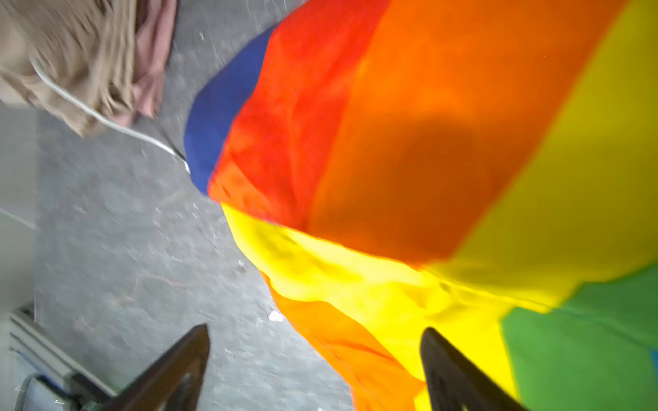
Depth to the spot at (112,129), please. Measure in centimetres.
30.6 cm

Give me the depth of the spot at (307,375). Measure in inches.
8.7 in

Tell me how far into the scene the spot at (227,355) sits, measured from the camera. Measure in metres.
0.256 m

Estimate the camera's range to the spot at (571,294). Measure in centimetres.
11.9 cm

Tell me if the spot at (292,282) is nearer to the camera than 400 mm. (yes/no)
yes

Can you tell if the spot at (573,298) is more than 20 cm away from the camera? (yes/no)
no

